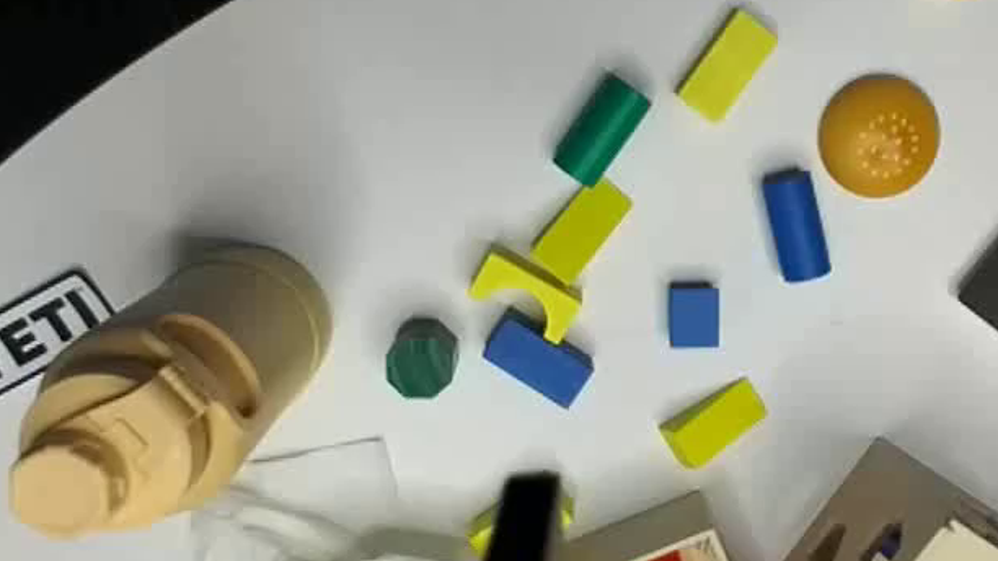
If I'm looking through this camera, how far away is the blue cylinder near (788, 186)? I need it in cm. Digits only.
68.8

How broad is the orange dome-shaped block near (876, 116)? I need it in cm. Digits only.
7.0

Please estimate how far the orange dome-shaped block near (876, 116) lies from the blue cylinder near (788, 186). I need it in cm. Digits only.
6.6

